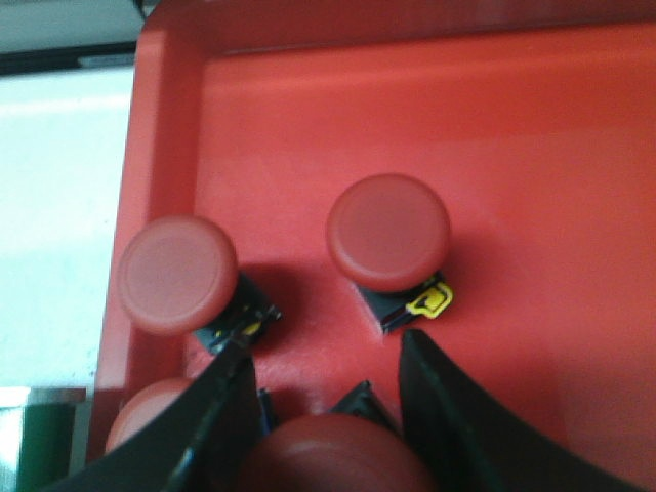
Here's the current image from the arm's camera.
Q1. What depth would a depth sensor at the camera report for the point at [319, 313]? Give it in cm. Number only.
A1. 22.4

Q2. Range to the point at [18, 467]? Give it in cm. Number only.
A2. 15.0

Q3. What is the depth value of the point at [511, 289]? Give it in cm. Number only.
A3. 22.0

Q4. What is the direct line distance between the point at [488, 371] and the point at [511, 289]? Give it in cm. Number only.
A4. 3.7

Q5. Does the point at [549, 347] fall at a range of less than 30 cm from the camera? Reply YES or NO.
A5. YES.

